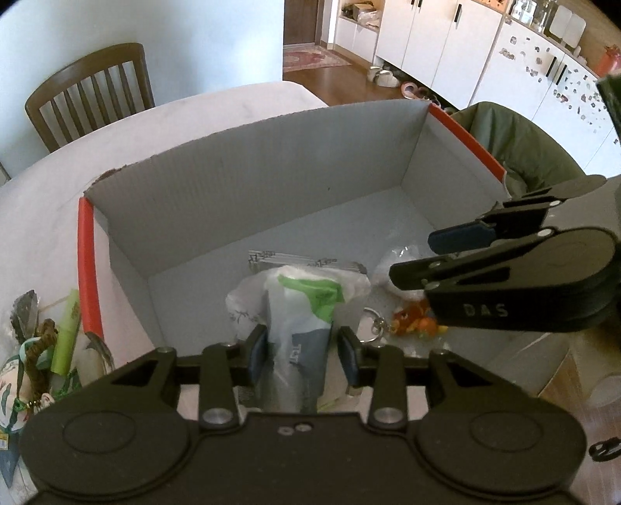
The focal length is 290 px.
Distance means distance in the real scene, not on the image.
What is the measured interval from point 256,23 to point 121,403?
123.1cm

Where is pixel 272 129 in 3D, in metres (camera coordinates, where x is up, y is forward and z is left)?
(0.090, 0.177, 0.022)

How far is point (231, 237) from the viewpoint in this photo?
24.3cm

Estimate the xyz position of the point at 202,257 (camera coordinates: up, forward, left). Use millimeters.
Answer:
(6, 239, 89)

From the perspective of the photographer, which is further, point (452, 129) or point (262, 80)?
point (262, 80)

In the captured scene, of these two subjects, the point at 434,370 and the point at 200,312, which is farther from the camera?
the point at 200,312

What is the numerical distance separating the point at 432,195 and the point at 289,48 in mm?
2841

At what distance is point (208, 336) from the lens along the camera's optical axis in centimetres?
20.8

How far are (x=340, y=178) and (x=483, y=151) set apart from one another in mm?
125

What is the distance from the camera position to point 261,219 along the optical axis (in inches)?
9.64

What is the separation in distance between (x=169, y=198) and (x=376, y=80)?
91.75 inches

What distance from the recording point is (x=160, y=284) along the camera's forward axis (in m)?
0.224

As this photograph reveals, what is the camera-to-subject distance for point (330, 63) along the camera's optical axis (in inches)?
83.21

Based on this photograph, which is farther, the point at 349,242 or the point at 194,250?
the point at 349,242

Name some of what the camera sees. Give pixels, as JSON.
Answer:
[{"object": "key ring", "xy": [373, 322]}]

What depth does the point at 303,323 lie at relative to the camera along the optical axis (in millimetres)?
132

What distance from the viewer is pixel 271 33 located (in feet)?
2.880

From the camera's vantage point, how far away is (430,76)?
5.208ft
